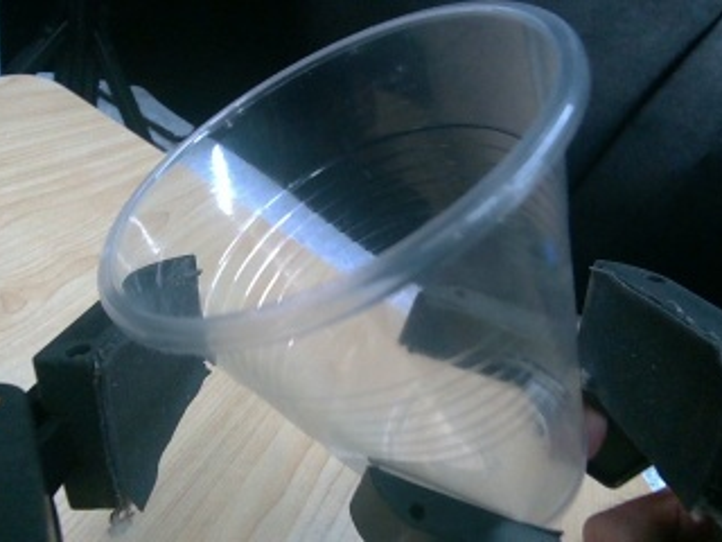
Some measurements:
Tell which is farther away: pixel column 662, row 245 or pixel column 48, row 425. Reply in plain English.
Comparing pixel column 662, row 245 with pixel column 48, row 425, the object at greater depth is pixel column 662, row 245.

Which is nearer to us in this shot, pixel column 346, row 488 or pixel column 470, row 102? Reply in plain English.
Of pixel column 346, row 488 and pixel column 470, row 102, the shallower in depth is pixel column 470, row 102.

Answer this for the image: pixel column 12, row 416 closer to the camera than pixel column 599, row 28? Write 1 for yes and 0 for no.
1

